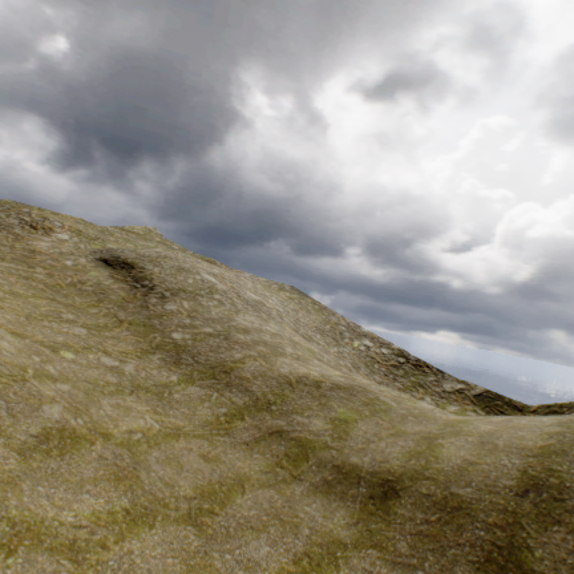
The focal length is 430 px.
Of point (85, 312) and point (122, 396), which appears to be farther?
point (85, 312)

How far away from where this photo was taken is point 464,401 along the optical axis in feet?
121

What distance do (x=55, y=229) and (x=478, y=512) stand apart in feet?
122

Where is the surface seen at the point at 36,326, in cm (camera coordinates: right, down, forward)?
(-1059, 168, 1688)

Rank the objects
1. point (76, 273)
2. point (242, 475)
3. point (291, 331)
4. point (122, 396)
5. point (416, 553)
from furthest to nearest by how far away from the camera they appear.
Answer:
point (291, 331)
point (76, 273)
point (122, 396)
point (242, 475)
point (416, 553)

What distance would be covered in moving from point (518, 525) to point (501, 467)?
2.21m

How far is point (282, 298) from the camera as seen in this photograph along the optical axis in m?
44.6

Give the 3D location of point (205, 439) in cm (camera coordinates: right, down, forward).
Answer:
(-280, 509, 1417)

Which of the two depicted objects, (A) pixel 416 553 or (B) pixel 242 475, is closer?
(A) pixel 416 553

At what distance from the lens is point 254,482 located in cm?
1242

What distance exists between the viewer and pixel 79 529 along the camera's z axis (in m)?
8.34

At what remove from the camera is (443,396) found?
3745 centimetres

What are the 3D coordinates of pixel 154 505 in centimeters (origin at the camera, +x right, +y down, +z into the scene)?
(-321, 524, 1007)

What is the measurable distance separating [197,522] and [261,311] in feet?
74.2

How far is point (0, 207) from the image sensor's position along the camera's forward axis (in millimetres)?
37102

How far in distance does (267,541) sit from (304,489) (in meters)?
2.78

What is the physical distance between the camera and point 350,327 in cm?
4450

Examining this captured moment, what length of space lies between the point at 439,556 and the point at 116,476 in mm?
7857

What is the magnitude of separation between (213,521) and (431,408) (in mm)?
12683

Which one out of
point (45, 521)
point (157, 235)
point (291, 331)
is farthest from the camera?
point (157, 235)

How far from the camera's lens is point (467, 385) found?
38815mm

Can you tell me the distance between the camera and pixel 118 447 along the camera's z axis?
38.1 feet

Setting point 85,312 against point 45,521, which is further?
point 85,312
